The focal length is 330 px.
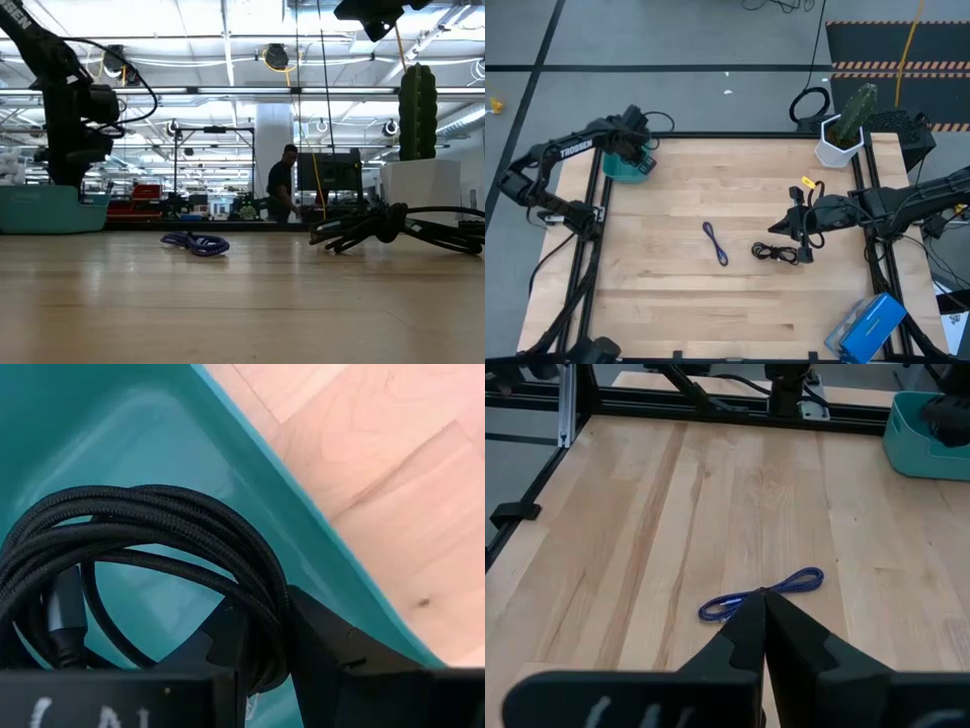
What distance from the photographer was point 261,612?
0.086 metres

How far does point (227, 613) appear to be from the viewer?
83mm

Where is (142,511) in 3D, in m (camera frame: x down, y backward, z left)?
(-0.009, -0.081, 0.025)

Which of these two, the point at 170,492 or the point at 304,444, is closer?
the point at 170,492

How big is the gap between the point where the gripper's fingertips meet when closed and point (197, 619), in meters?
0.064

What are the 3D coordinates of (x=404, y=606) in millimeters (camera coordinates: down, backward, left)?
(28, -152, -75)

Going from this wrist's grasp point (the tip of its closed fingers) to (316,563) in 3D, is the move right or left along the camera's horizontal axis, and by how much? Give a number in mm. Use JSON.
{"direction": "right", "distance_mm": 26}

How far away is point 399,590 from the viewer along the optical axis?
5.95 inches

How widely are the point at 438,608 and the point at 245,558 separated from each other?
111mm

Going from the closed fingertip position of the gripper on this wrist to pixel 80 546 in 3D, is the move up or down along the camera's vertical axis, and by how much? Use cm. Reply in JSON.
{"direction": "up", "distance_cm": 2.0}

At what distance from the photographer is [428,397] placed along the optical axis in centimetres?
14.0

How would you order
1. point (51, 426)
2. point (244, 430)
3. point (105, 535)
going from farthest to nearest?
point (51, 426), point (244, 430), point (105, 535)

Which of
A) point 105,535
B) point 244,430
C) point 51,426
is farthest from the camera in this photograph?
point 51,426

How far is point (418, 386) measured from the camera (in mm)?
140

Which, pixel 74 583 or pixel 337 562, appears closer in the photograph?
pixel 74 583

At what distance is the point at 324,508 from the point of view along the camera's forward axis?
0.150 metres

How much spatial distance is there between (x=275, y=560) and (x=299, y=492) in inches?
0.98

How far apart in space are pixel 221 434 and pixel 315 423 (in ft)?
0.139

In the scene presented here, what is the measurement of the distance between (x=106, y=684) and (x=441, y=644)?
0.162 m

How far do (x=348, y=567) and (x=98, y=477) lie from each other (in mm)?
123

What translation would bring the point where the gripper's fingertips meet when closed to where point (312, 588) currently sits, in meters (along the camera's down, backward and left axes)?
(0.000, -0.045, -0.025)

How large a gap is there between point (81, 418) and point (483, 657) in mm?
216

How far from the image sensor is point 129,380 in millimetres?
145

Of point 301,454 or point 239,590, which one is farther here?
point 301,454

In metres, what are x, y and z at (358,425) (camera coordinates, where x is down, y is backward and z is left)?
(-0.053, -0.144, -0.051)

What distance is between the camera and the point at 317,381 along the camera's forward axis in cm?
14.4

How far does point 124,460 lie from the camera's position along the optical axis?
157 millimetres
